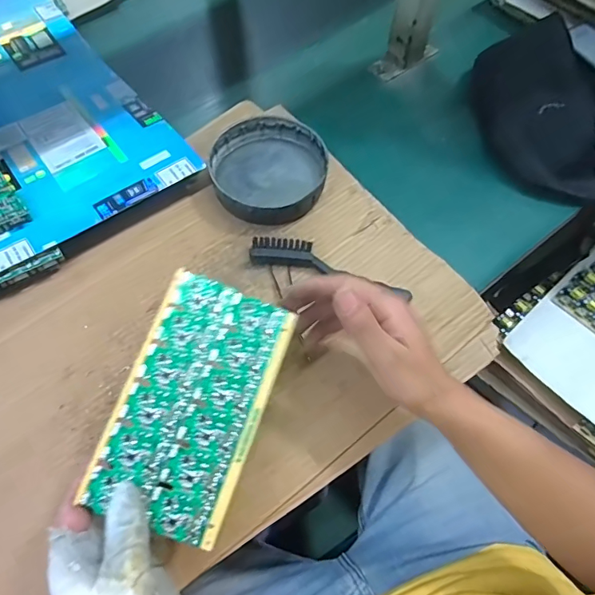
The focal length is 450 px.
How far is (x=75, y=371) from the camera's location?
42.1 centimetres

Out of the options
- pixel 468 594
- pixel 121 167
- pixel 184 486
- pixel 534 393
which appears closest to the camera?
pixel 184 486

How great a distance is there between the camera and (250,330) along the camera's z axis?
33.7 centimetres

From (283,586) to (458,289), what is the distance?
40.0 cm

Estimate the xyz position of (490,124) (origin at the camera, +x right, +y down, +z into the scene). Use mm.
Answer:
(236, -210, 584)

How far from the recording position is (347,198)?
536mm

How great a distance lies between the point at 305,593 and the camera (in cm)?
49.3

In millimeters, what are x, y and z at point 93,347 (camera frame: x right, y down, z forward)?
(-205, 50, 433)

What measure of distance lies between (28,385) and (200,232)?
23.7 cm

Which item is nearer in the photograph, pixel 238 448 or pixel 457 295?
pixel 238 448

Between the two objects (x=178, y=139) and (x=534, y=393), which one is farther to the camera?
(x=534, y=393)

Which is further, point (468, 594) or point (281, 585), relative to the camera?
point (281, 585)

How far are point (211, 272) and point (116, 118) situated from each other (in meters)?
0.236

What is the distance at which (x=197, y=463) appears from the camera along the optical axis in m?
0.300

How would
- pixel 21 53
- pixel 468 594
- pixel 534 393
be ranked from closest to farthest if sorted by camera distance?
pixel 468 594 < pixel 21 53 < pixel 534 393

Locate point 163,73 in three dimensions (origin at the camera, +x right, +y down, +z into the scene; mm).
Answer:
(-205, -336, 691)

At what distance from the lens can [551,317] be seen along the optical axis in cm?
74.8

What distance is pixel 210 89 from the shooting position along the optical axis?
694 mm

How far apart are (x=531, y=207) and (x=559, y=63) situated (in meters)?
0.192

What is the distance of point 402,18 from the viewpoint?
0.612 meters

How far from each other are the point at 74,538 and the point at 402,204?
47.8 cm

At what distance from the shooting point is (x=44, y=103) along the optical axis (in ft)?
1.842
